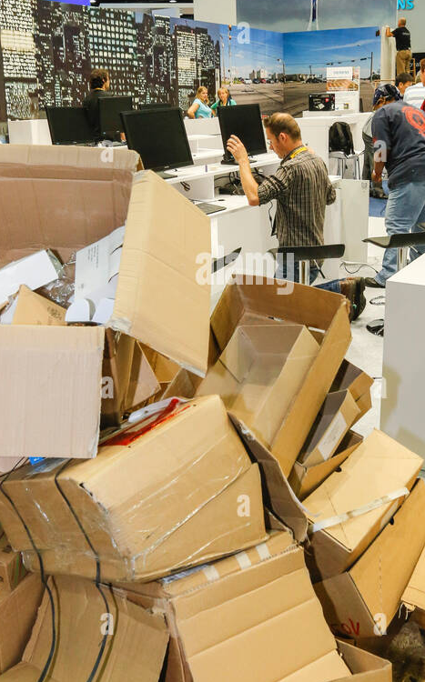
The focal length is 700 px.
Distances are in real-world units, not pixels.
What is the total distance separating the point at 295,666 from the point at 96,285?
0.93m

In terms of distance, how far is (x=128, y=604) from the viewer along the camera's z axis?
1.47m

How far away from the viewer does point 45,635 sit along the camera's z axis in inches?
63.8

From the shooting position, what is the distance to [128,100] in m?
5.08

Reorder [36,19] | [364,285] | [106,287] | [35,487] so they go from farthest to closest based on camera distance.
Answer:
[36,19], [364,285], [106,287], [35,487]

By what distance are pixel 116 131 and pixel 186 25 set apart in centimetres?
654

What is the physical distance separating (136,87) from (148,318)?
912cm

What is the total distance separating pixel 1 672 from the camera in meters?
1.59

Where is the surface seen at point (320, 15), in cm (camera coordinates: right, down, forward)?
(130, -391, 821)

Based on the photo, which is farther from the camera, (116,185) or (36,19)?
(36,19)

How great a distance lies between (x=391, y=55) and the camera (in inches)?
334

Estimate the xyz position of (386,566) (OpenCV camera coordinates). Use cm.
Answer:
(42, 54, 168)

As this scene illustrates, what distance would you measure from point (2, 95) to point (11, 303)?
663cm

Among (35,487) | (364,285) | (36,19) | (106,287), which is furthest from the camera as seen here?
(36,19)

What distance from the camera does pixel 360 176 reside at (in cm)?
638

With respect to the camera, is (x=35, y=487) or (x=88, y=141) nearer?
(x=35, y=487)

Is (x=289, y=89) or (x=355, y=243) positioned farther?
(x=289, y=89)

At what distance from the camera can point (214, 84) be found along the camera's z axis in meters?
11.4

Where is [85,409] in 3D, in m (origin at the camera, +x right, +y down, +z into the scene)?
(-0.22, 0.12, 1.25)

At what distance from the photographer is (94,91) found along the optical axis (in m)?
5.44

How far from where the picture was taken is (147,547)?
52.6 inches

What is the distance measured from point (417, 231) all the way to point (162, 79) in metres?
7.09

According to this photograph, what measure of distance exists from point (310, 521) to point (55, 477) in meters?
0.60
